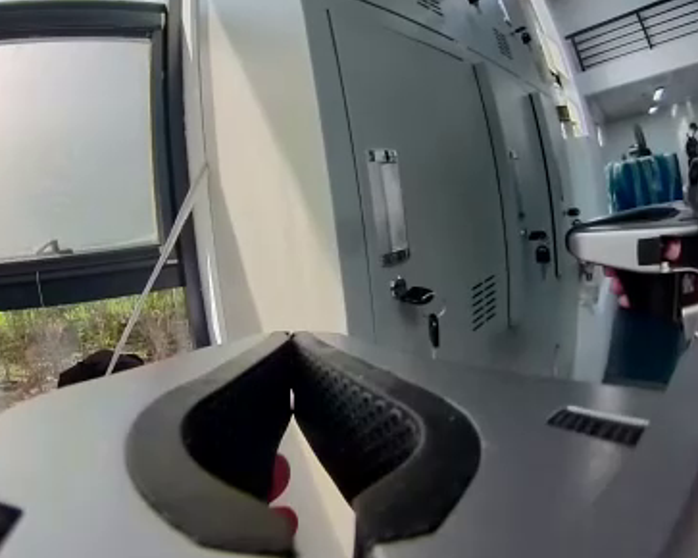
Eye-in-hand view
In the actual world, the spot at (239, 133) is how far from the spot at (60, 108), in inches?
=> I get 30.5 inches.
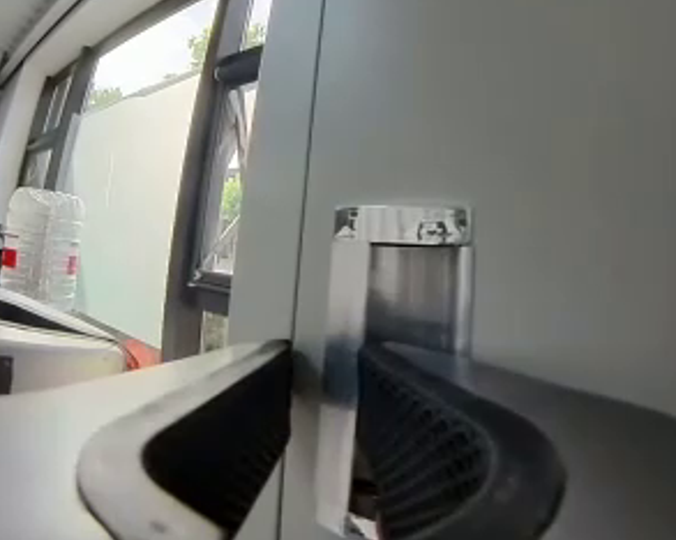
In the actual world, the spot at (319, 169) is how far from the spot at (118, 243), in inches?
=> I get 69.5 inches.
